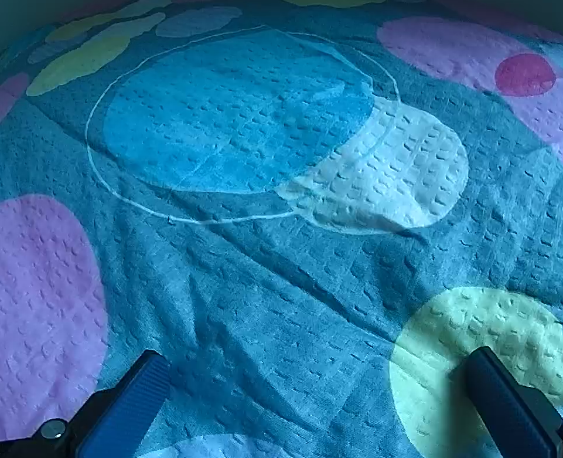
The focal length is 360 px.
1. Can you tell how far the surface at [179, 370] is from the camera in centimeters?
10.0 cm
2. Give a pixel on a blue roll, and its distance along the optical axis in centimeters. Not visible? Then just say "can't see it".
can't see it
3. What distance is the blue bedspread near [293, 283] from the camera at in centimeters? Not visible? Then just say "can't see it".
11.1 cm
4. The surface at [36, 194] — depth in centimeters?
15.8 cm
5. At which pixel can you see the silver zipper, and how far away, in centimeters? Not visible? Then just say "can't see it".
can't see it
